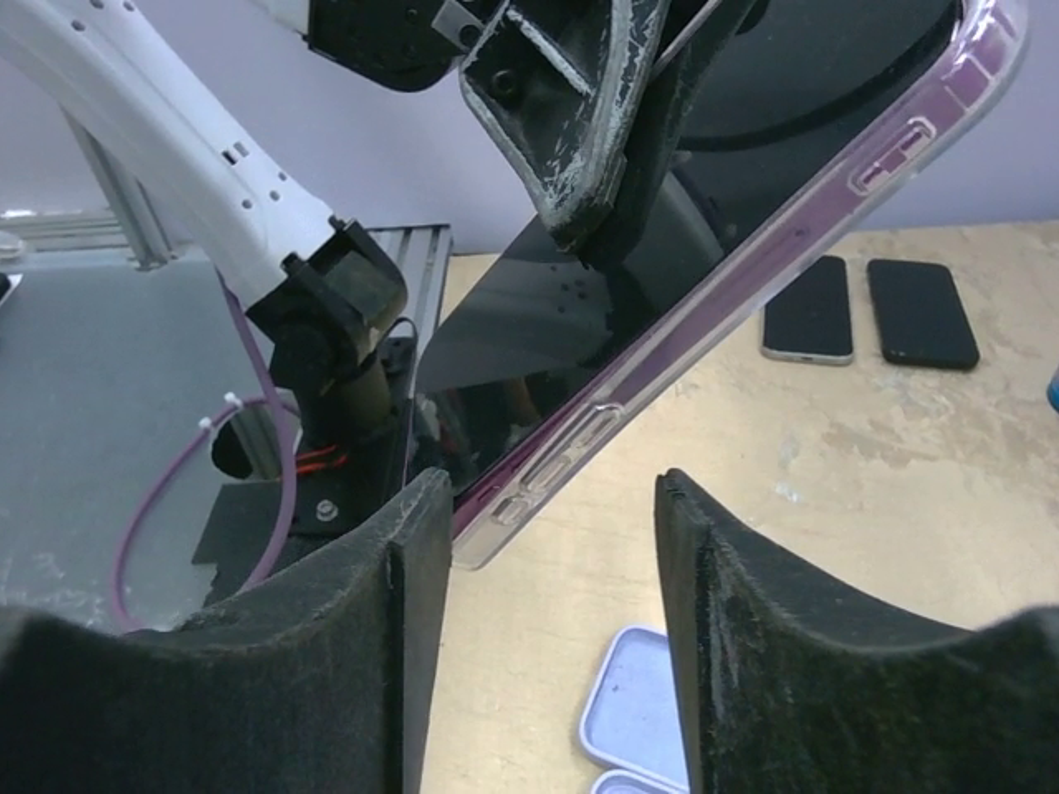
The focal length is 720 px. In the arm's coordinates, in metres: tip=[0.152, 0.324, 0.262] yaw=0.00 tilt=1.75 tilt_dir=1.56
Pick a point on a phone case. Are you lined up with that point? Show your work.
Phone case: at (960, 86)
Spot straight below the gripper: (555, 481)
Gap right in the image ≈ 0.057 m
Gap up in the image ≈ -0.008 m (as if seen from straight overhead; perspective puts the point's pixel above the landing spot)
Image right, in the arm's axes = (cos(yaw), sin(yaw)) = (cos(0.00), sin(0.00)) = (1.000, 0.000)
Image up, in the arm's axes = (-sin(yaw), cos(yaw)) = (0.000, 1.000)
Move = gap right × image right + gap up × image up = 0.057 × (1.000, 0.000) + (-0.008) × (0.000, 1.000) = (0.057, -0.008) m
New position = tip + move = (0.152, 0.324) + (0.057, -0.008) = (0.209, 0.316) m
Distance to move = √(0.057² + (-0.008)²) = 0.058 m
Lined up (within 0.02 m)? 0.058 ≥ 0.02, so no
